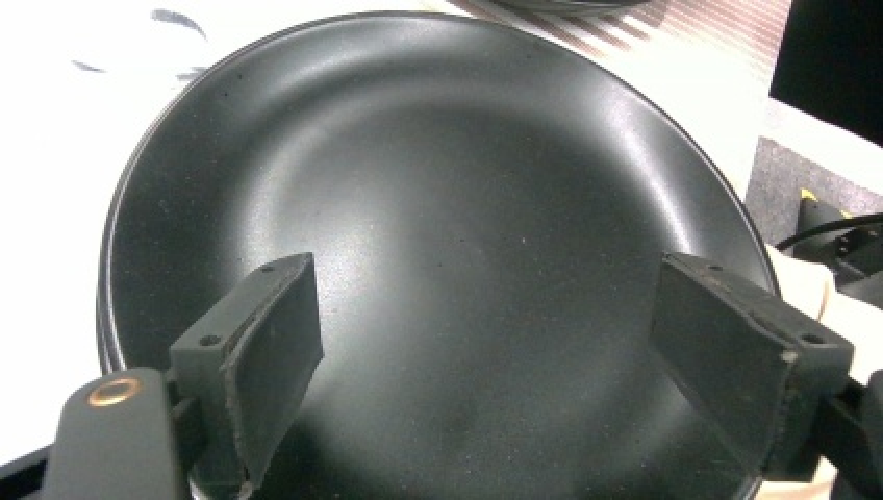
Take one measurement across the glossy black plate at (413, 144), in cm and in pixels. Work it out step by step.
Real size: about 20.8 cm
Edge pixels: (105, 256), (763, 256)
Apparent size = 763 - 105 = 658 px
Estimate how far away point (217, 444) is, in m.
0.063
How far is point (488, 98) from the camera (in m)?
0.198
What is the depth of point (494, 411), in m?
0.135
